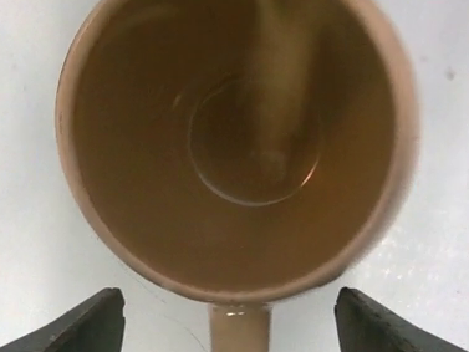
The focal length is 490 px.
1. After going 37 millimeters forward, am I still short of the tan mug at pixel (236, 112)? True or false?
true
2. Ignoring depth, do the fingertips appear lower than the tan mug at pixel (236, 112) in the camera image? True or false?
True.
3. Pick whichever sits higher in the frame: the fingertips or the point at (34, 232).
The point at (34, 232) is higher in the frame.
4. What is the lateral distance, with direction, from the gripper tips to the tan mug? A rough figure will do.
The side-to-side move that centers the gripper on the tan mug is 3 millimeters right.
